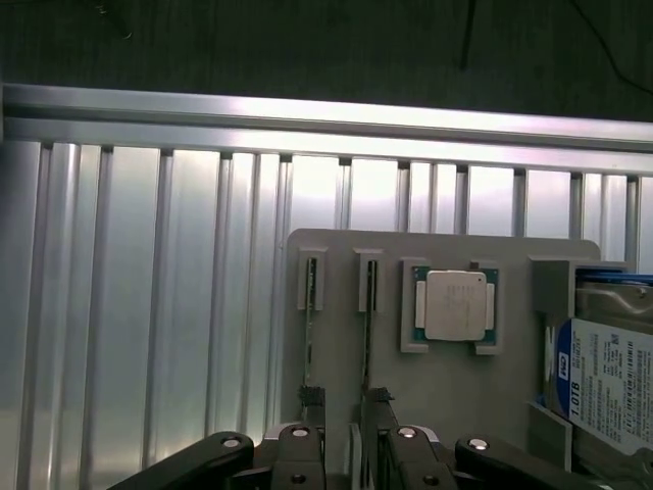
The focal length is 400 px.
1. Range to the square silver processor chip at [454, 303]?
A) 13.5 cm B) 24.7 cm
B
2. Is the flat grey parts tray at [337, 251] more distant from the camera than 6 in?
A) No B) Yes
B
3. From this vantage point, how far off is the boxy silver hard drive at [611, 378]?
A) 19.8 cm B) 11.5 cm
A
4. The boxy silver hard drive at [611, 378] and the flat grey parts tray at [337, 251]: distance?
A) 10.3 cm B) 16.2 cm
B
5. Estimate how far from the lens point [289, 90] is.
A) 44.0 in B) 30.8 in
A
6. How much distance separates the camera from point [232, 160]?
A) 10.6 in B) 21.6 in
A
